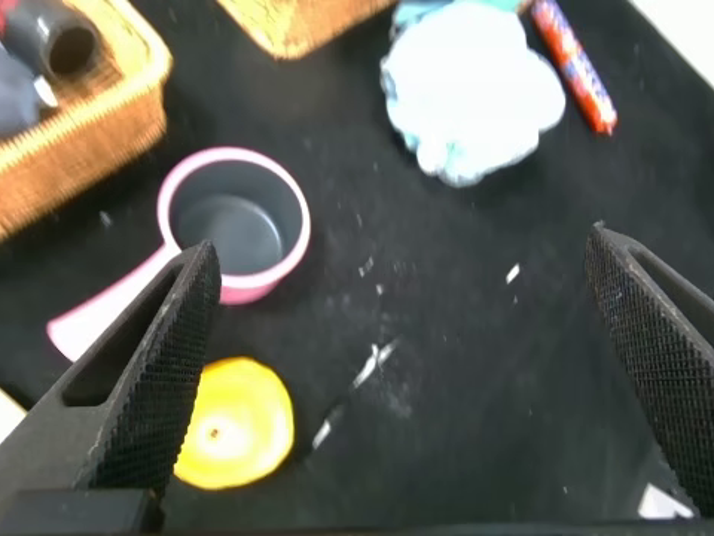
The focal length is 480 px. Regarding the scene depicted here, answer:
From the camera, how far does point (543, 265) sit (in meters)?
0.436

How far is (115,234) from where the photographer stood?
313 millimetres

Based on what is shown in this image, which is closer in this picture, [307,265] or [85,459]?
[85,459]

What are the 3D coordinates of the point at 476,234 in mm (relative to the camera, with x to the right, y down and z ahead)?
(105, -29, 421)

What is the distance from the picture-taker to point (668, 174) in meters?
0.552

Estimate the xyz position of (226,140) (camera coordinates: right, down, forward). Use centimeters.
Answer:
(-9.9, -9.6, 36.5)

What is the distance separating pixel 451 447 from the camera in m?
0.345

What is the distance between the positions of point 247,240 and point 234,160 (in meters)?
0.063

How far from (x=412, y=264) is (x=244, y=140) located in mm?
163

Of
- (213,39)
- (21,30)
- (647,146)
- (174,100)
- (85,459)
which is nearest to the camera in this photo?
(85,459)

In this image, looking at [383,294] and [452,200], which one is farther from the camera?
[452,200]

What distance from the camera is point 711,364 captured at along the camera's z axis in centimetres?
7.7

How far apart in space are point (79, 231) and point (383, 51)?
31.0 cm

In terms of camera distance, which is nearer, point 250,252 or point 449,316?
point 250,252

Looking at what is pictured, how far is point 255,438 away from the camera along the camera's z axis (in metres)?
0.257

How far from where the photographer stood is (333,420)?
322 mm

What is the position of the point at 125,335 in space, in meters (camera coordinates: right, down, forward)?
(-0.043, 0.012, 0.089)

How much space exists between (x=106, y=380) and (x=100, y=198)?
27.5 centimetres

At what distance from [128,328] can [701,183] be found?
674mm

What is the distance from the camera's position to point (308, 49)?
0.421m

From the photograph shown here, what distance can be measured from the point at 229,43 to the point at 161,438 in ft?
1.248

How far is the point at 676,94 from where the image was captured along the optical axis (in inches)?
24.34

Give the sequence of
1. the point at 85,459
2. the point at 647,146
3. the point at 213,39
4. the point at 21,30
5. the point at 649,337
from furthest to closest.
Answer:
the point at 647,146, the point at 213,39, the point at 21,30, the point at 649,337, the point at 85,459
